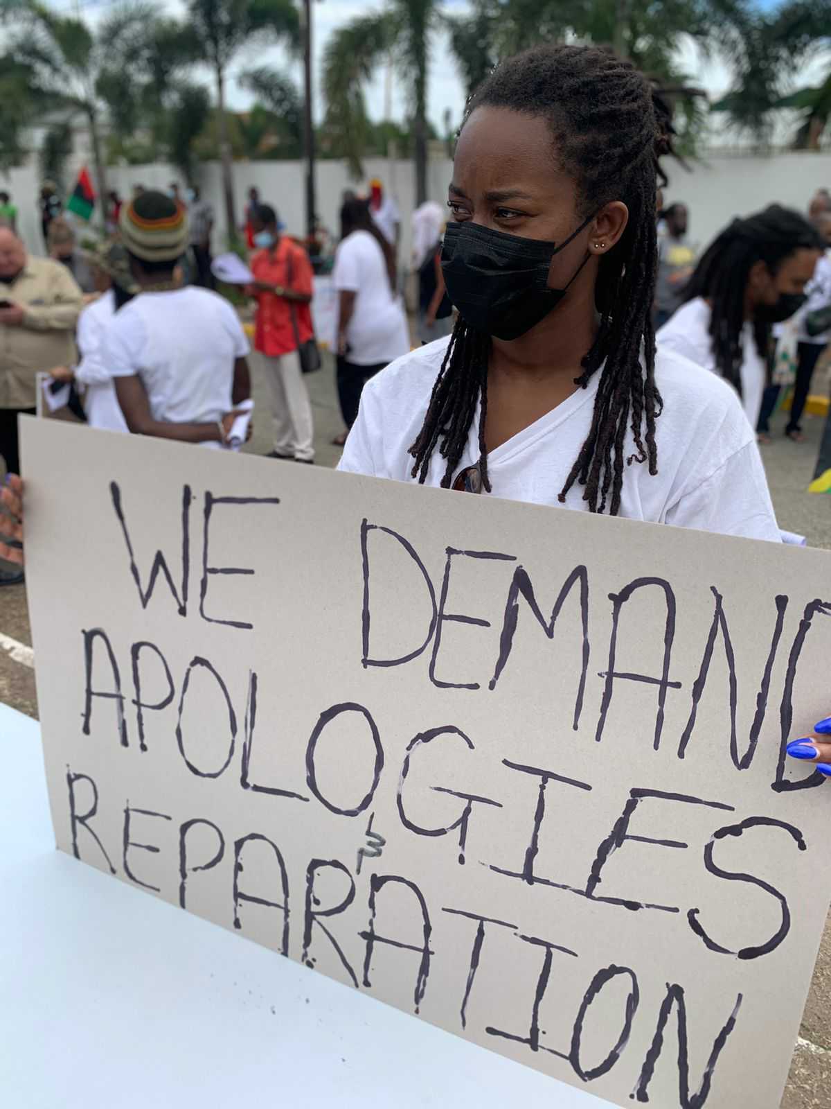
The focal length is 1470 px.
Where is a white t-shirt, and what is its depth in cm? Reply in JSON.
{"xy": [555, 441], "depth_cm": 128.5}
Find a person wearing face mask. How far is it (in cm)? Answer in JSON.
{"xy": [563, 321], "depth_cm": 131.6}
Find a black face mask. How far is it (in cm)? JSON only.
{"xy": [501, 277], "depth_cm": 127.3}
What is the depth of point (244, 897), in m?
1.446
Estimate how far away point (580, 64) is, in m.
1.269
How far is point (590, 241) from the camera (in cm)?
128.4
